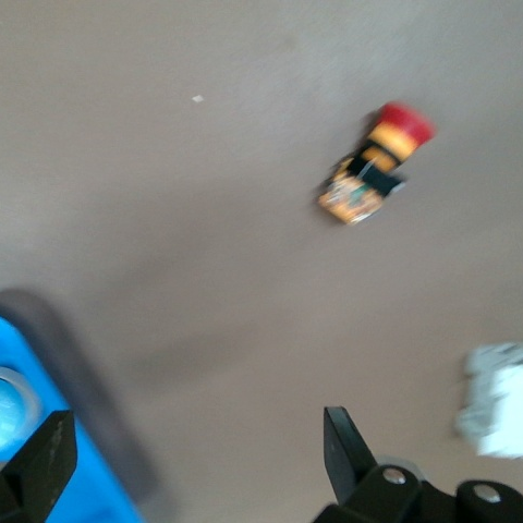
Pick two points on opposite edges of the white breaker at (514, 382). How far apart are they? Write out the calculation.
Real size ≈ 8.7 cm
Edge pixels: (514, 342), (514, 458)
Size in the image = 458 − 342 = 116 px
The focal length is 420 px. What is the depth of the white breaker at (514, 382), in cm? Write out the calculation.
Distance from the camera = focal length × real size ÷ size in the image = 420 × 8.7 ÷ 116 = 31.5 cm
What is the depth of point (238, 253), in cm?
31.4
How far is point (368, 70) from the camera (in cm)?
28.2
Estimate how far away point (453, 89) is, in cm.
28.5
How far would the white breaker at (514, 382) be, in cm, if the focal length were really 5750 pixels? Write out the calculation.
Distance from the camera = focal length × real size ÷ size in the image = 5750 × 8.7 ÷ 116 = 431.2 cm
